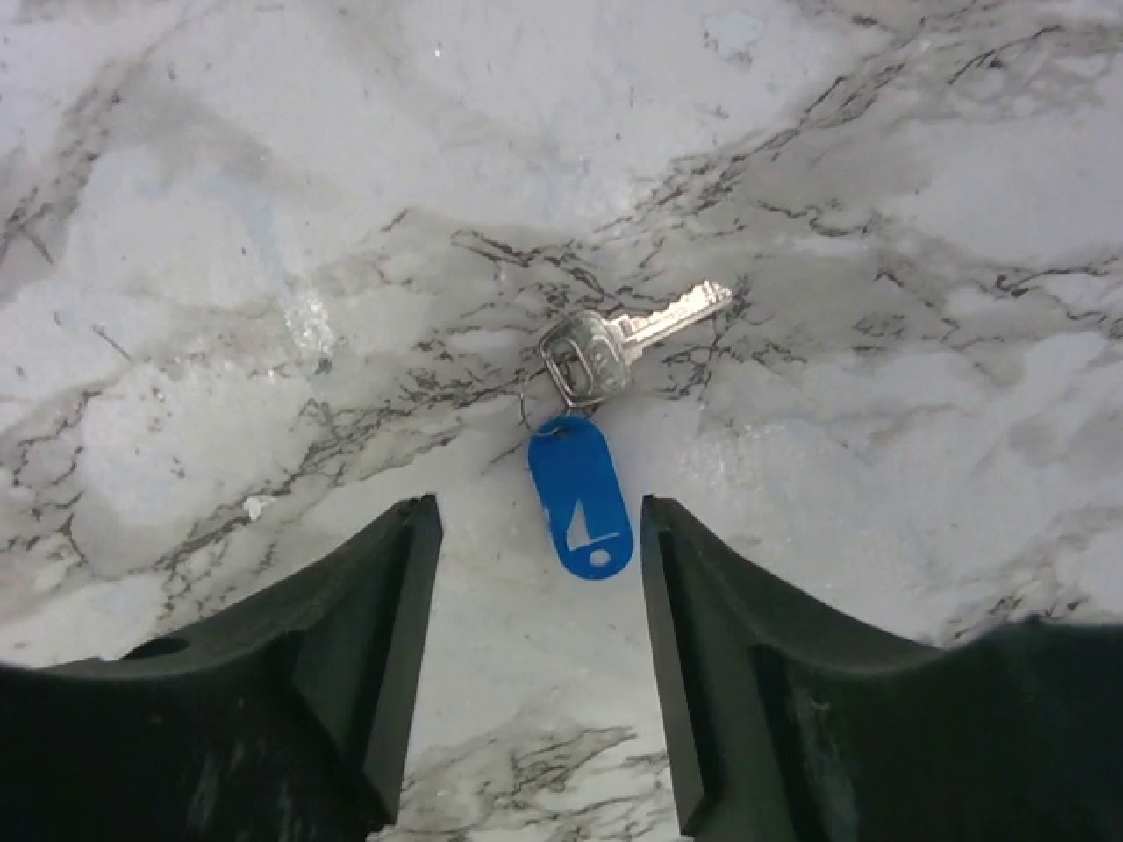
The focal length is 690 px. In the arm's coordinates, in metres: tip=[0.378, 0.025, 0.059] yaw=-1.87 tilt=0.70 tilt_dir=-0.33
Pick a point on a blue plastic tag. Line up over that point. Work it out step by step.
Blue plastic tag: pixel (579, 493)
Where the gripper would land: (543, 475)
Gap right in the image ≈ 0.010 m
Gap up in the image ≈ -0.005 m
Image right, in the arm's axes = (cos(yaw), sin(yaw)) = (cos(-1.87), sin(-1.87)) = (-0.295, -0.956)
Image up, in the arm's axes = (-sin(yaw), cos(yaw)) = (0.956, -0.295)
Move = gap right * image right + gap up * image up = 0.010 * (-0.295, -0.956) + (-0.005) * (0.956, -0.295) = (-0.008, -0.008) m
New position = tip + move = (0.378, 0.025) + (-0.008, -0.008) = (0.370, 0.017) m
Length of the move = sqrt((-0.008)^2 + (-0.008)^2) = 0.011 m
Lined up already (within 0.02 m)? 0.011 < 0.02, so yes
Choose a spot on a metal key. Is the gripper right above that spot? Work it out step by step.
Metal key: pixel (630, 339)
Where the gripper would land: (543, 475)
Gap right in the image ≈ 0.025 m
Gap up in the image ≈ 0.036 m
Image right, in the arm's axes = (cos(yaw), sin(yaw)) = (cos(-1.87), sin(-1.87)) = (-0.295, -0.956)
Image up, in the arm's axes = (-sin(yaw), cos(yaw)) = (0.956, -0.295)
Move = gap right * image right + gap up * image up = 0.025 * (-0.295, -0.956) + 0.036 * (0.956, -0.295) = (0.027, -0.035) m
New position = tip + move = (0.378, 0.025) + (0.027, -0.035) = (0.405, -0.010) m
Length of the move = sqrt(0.027^2 + (-0.035)^2) = 0.044 m
Lined up (within 0.02 m)? 0.044 >= 0.02, so no
